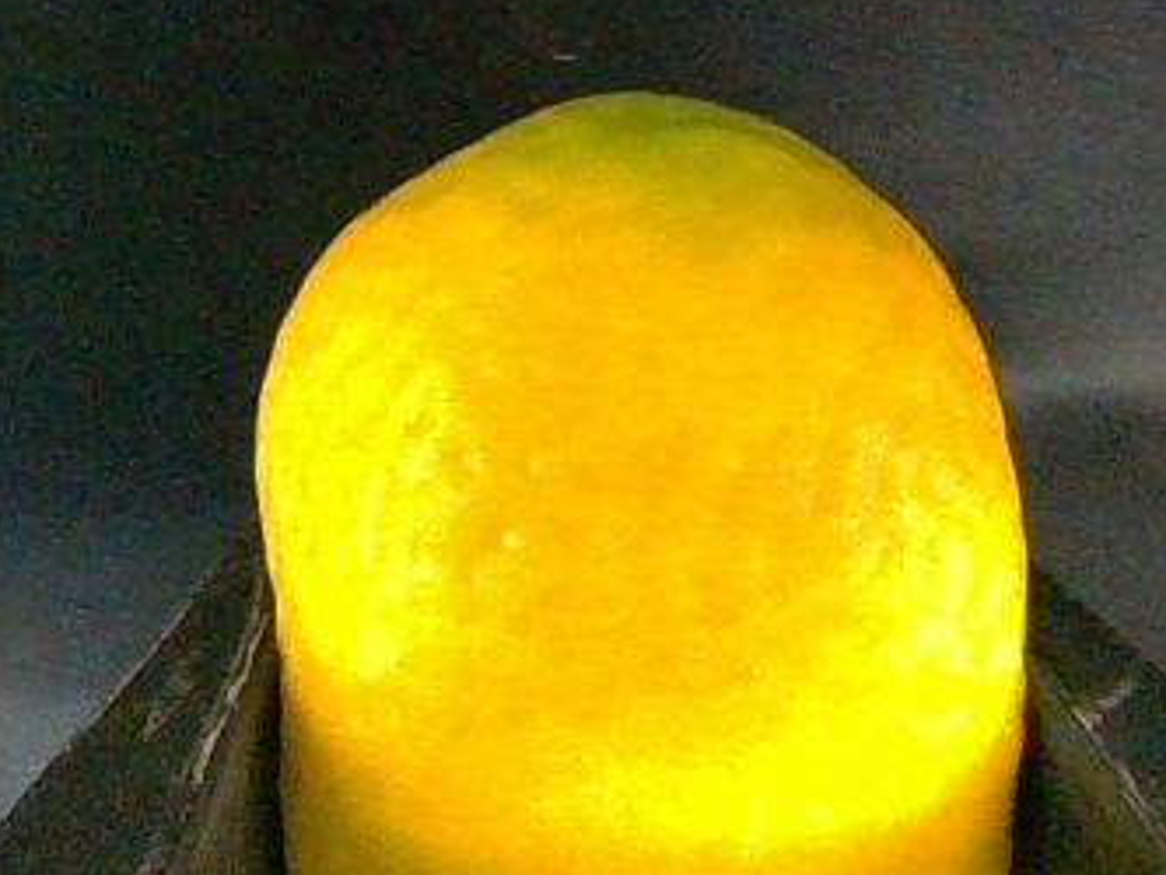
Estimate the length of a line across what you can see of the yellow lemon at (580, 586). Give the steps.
Physical size ≈ 4.4 cm
Edge pixels: (271, 586), (1024, 586)
Size in pixels = 1024 - 271 = 753 px
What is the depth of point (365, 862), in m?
0.078
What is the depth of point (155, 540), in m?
0.136
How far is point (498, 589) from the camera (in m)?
0.074
